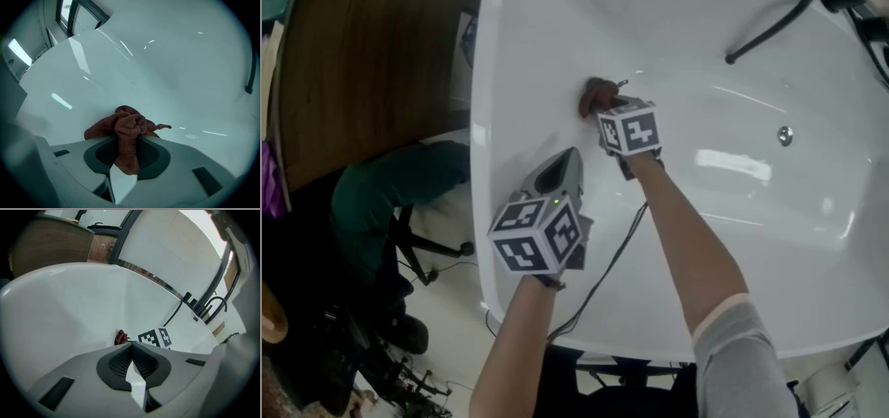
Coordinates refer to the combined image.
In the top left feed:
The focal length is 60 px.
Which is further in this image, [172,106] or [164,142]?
[172,106]

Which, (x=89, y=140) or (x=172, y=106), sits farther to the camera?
(x=172, y=106)

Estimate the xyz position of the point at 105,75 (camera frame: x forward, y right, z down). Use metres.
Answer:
(0.128, -0.056, -0.064)

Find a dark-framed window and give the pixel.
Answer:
(74, 14)

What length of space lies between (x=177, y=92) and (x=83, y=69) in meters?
0.254

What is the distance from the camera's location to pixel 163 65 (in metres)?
0.132

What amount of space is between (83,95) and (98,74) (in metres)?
0.058

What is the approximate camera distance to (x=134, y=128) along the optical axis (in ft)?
0.305

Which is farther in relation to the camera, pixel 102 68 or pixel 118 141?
pixel 102 68

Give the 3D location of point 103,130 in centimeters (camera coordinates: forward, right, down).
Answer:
(9.6, -4.5, 4.6)

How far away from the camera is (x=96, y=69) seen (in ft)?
0.393

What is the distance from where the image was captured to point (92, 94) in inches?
4.79

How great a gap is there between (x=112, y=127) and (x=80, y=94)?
0.336 ft

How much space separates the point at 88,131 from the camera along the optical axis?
0.092 metres

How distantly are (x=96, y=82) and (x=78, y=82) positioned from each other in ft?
0.139

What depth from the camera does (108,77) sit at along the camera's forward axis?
13.1 centimetres

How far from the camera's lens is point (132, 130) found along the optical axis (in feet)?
0.295

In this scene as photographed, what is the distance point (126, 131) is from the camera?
8.7cm
